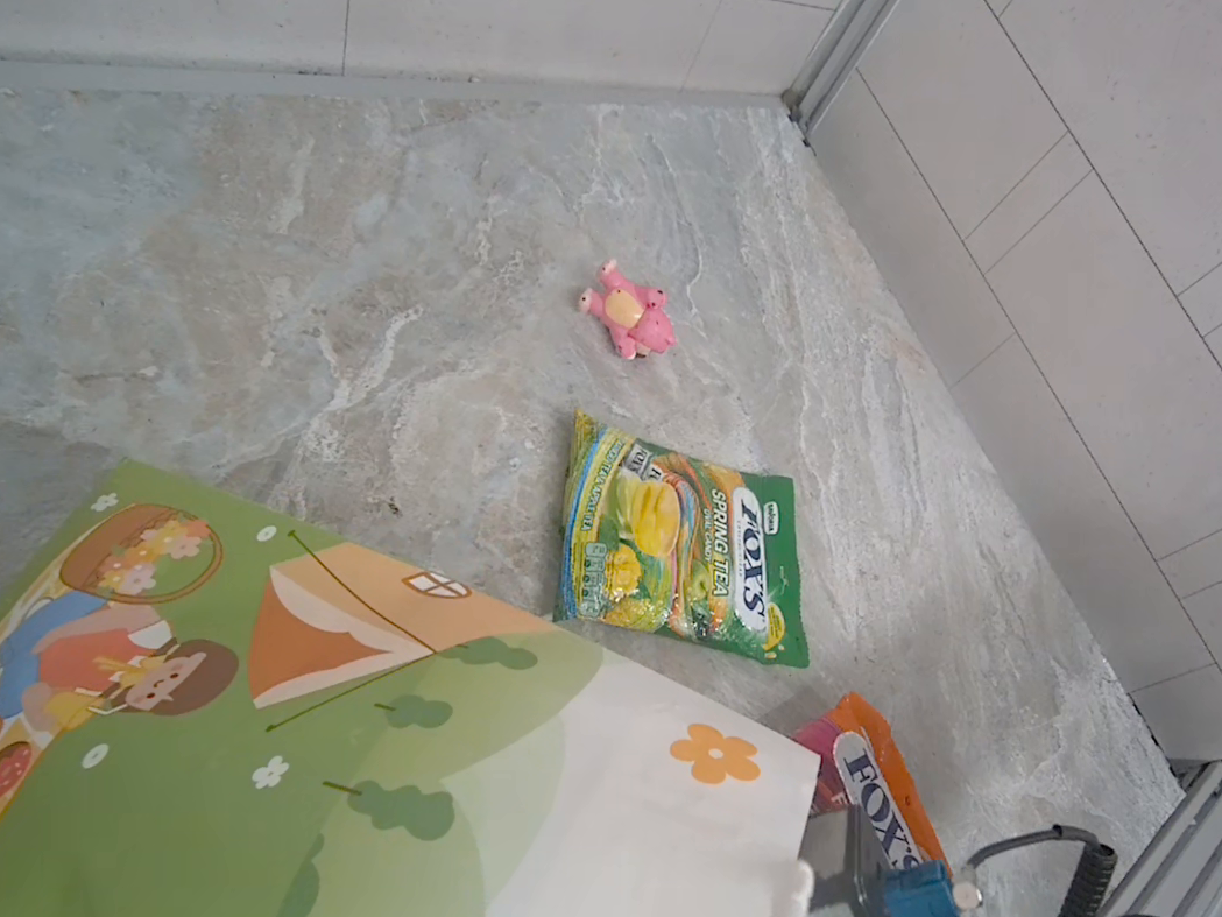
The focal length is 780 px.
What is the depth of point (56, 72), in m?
0.416
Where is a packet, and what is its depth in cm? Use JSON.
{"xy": [677, 530], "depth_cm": 49.1}
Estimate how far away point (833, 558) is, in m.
0.565
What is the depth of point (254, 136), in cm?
46.1
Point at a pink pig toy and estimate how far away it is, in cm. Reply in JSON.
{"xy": [630, 307], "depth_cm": 53.0}
